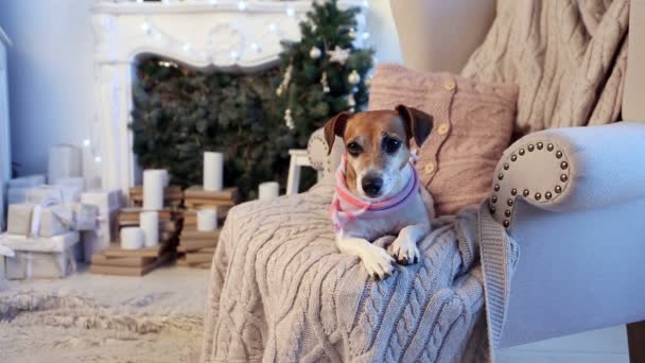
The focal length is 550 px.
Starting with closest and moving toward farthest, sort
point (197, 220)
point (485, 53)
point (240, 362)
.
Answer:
1. point (240, 362)
2. point (485, 53)
3. point (197, 220)

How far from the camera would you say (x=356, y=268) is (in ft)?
3.16

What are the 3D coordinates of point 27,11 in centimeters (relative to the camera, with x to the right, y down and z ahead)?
(-148, -85, 277)

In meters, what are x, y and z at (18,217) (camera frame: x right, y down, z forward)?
(-1.26, 0.15, 2.29)

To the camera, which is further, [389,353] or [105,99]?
[105,99]

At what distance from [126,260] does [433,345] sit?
1.81 m

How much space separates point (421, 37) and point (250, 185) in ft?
3.86

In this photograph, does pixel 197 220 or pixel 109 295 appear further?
pixel 197 220

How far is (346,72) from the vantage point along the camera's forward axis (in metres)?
2.32

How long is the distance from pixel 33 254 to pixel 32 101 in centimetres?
92

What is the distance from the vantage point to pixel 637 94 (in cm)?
123

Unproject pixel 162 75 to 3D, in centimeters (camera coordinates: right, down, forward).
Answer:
(-78, -52, 271)

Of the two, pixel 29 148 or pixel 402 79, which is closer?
pixel 402 79

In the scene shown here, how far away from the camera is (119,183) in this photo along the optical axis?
2.69 meters

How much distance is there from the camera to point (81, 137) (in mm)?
2877

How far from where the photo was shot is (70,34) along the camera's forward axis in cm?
280

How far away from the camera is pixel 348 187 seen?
45.4 inches

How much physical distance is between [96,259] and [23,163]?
0.83m

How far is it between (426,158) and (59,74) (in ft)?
7.14

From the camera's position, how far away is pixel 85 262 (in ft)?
8.45

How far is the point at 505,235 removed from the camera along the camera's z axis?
1008mm

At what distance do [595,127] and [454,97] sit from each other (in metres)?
0.44

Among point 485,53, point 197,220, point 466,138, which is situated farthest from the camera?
point 197,220
